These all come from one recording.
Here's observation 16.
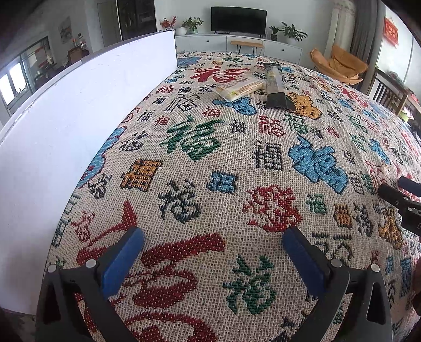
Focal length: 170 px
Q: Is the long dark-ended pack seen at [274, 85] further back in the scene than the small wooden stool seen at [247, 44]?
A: No.
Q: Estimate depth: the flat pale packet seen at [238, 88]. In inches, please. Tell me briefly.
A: Around 8.4 inches.
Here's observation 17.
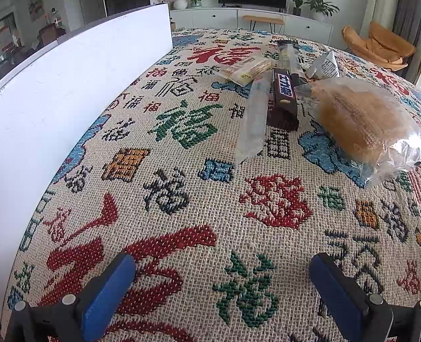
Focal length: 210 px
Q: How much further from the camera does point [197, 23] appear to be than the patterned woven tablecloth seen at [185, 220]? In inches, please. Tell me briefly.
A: It's 84.0 inches deeper.
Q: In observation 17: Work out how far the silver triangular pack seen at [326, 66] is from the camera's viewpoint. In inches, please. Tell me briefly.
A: It's roughly 9.2 inches from the lens.
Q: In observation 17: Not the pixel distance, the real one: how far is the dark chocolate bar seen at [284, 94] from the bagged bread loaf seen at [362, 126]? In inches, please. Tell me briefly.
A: Around 3.3 inches.
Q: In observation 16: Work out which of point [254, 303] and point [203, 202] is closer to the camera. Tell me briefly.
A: That's point [254, 303].
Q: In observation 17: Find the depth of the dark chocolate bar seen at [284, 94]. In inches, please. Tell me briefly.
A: Looks like 7.1 inches.
